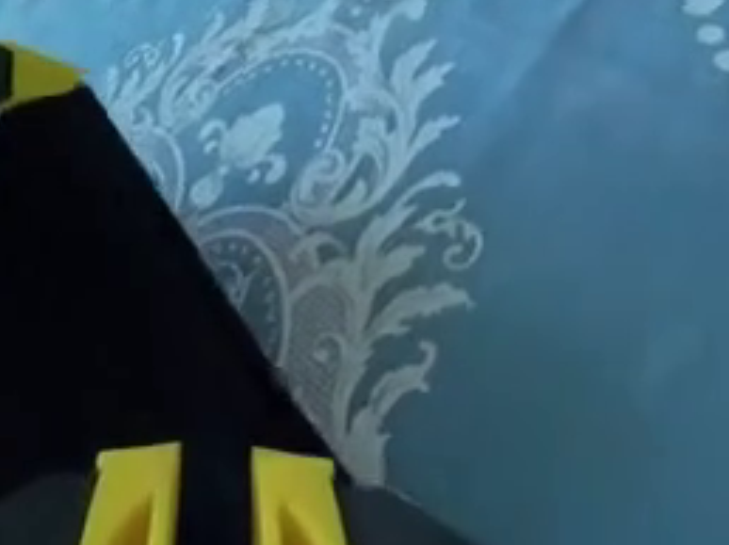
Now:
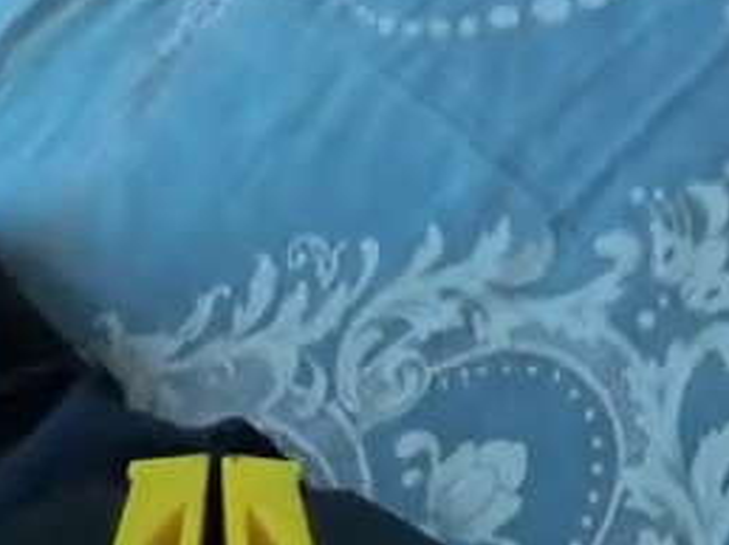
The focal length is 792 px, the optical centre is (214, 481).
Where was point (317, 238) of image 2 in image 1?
[145, 44]
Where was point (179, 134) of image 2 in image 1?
[52, 20]
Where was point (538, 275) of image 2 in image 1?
[286, 15]
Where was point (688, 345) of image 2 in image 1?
[384, 15]
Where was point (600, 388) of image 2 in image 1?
[328, 56]
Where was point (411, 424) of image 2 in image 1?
[207, 119]
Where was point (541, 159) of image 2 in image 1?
out of view
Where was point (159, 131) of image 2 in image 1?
[39, 23]
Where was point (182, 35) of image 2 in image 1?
out of view
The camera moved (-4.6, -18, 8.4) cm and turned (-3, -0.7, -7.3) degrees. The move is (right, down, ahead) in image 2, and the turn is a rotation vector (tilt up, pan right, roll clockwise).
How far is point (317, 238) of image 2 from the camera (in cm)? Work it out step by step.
Same point in image 1: (145, 44)
Lens distortion: too large to triangulate
Depth by eye ≈ 33.5 cm
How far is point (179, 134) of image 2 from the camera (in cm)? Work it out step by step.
Same point in image 1: (52, 20)
Lens distortion: too large to triangulate
Depth by eye ≈ 40.8 cm
